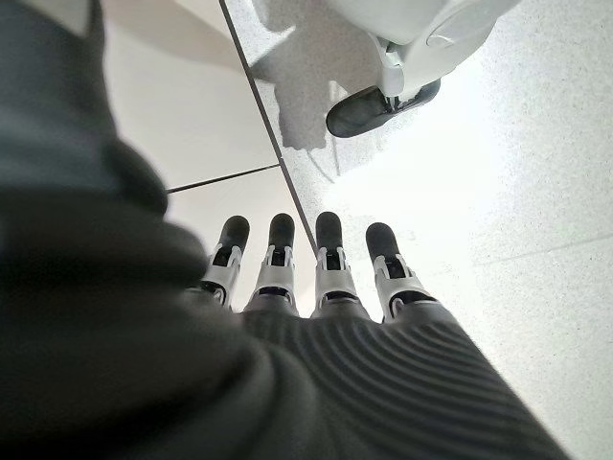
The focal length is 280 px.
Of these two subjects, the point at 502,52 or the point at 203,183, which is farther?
the point at 502,52

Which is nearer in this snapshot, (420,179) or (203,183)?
(203,183)

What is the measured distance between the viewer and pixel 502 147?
17.02 inches

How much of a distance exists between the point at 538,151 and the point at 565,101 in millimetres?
74

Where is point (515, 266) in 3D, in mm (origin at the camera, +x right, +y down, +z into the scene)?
(391, 59, 472)

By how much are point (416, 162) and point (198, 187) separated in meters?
0.369

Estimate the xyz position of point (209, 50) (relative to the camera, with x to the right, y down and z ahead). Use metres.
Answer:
(-0.095, -0.241, 0.380)

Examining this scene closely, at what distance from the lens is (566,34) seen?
0.373 meters

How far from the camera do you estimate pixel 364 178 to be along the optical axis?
1.664 ft

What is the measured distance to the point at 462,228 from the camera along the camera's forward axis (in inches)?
18.87

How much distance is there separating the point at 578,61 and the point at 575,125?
0.085 m

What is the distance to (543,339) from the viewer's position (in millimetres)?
484

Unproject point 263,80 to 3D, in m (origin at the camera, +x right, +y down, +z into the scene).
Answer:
(-0.031, -0.276, 0.521)

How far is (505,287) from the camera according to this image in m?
0.484

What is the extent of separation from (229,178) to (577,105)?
49.8 cm

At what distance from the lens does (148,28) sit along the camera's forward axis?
0.277 meters

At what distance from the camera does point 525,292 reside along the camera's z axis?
47.7 centimetres

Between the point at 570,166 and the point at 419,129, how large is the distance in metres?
0.221

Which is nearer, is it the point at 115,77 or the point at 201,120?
the point at 115,77

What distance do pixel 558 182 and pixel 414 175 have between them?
0.204m

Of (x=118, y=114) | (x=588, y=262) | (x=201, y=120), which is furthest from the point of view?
(x=588, y=262)

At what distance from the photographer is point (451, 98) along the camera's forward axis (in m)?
0.437

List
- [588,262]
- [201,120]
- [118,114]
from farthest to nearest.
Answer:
[588,262], [201,120], [118,114]
